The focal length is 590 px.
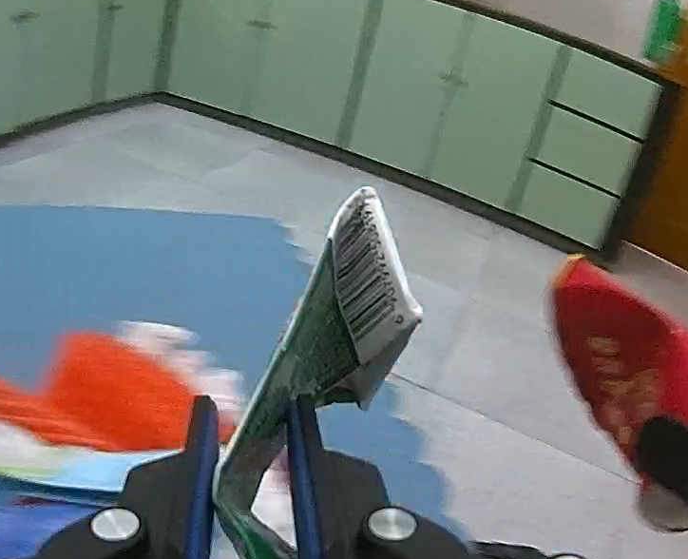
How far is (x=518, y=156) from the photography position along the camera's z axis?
2.052m

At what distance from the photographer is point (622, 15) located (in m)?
2.150

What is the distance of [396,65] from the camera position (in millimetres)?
2083

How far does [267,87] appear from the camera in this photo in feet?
7.573

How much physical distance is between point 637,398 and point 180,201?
64.93 inches

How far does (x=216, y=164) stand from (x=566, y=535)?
161.5cm

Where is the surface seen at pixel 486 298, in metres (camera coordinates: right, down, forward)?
(0.405, 0.052, 1.629)

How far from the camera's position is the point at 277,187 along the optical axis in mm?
1933

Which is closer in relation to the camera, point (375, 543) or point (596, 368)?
point (375, 543)

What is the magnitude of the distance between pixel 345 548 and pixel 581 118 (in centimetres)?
211.2

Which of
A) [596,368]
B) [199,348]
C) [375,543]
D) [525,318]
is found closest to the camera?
[375,543]

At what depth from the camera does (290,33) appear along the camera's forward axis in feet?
7.145

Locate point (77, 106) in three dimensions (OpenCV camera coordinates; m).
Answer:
(-1.010, -0.672, 2.012)

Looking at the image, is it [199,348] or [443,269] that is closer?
[199,348]

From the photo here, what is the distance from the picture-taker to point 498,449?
1102 millimetres

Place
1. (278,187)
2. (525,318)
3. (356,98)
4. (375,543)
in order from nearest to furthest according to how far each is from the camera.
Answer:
(375,543) → (525,318) → (278,187) → (356,98)

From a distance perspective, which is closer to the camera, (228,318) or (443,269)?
(228,318)

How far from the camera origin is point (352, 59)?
2131mm

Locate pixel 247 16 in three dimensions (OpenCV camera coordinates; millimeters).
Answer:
(-370, -1081, 2207)

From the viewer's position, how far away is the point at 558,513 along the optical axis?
98.3 cm

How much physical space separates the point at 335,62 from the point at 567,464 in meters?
1.684

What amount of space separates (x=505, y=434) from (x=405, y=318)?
1.118 meters

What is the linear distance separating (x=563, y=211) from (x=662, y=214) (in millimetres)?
745
